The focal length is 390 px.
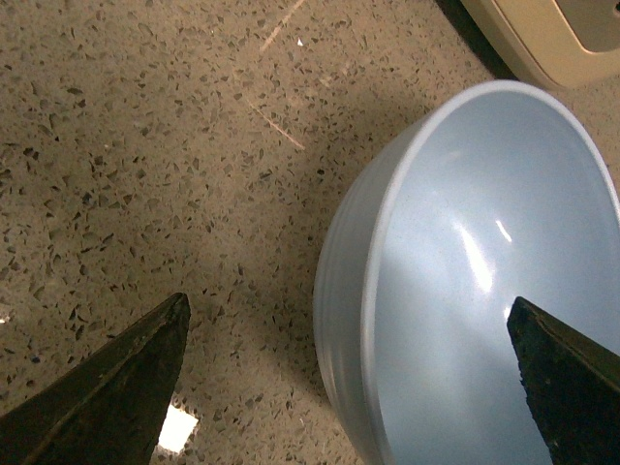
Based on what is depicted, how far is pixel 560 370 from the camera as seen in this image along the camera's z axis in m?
0.082

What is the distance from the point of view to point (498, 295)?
172mm

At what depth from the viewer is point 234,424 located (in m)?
0.119

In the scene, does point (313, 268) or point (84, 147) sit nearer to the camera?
point (84, 147)

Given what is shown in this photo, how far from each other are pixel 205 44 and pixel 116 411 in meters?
0.107

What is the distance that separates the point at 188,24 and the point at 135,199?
0.190 ft

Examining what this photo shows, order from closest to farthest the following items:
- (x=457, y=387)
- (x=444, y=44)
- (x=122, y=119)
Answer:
(x=122, y=119) < (x=457, y=387) < (x=444, y=44)

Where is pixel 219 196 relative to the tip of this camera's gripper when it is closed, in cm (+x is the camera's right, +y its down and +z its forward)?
(-3.9, -3.2, 2.0)

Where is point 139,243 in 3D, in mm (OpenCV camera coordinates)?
(-48, 2, 108)

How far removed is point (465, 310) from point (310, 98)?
4.38 inches

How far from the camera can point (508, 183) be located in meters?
0.152

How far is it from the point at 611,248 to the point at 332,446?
0.427 feet

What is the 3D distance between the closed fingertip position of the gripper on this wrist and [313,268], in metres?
0.038

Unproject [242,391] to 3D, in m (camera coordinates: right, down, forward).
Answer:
(-0.021, 0.048, 0.121)

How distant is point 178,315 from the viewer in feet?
0.305

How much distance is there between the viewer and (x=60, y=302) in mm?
98

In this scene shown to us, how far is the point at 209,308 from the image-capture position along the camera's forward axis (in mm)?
118

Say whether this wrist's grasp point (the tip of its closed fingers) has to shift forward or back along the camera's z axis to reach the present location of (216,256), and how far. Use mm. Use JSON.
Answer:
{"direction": "forward", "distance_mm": 18}

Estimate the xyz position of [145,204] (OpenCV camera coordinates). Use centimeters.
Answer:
(-4.7, -1.0, 11.0)

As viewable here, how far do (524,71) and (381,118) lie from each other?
8.5cm

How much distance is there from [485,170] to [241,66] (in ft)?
0.321

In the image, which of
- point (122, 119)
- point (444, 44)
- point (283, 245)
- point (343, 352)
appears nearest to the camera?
point (343, 352)

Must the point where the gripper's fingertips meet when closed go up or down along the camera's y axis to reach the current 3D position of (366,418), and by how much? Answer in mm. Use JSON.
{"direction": "down", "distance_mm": 17}

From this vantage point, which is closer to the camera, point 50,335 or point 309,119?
point 50,335

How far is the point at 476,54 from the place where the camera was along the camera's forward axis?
19.7 cm

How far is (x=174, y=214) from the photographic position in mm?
114

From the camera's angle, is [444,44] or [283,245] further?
[444,44]
